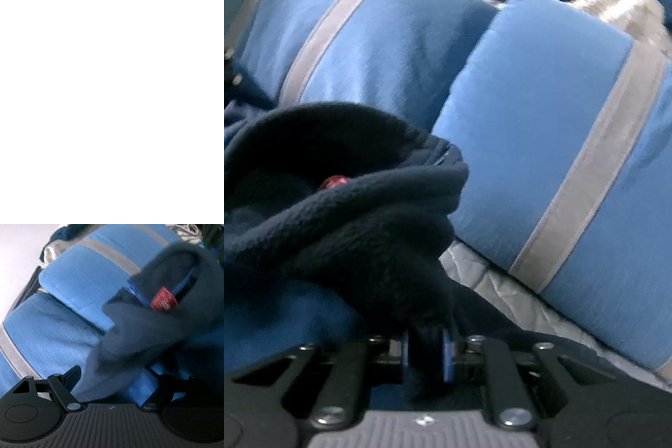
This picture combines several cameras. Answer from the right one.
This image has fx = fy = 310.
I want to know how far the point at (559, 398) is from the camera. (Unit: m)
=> 0.061 m.
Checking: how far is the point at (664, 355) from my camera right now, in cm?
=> 26.7 cm.
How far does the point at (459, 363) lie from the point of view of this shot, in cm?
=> 8.9 cm.
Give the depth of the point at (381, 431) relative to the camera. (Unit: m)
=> 0.049 m.
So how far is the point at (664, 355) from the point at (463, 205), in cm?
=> 28.7 cm.
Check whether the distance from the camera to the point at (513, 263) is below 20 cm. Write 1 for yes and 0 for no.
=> 0
